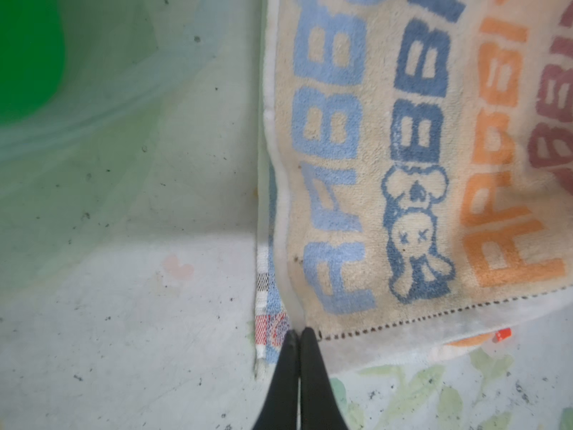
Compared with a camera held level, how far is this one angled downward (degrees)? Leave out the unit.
75
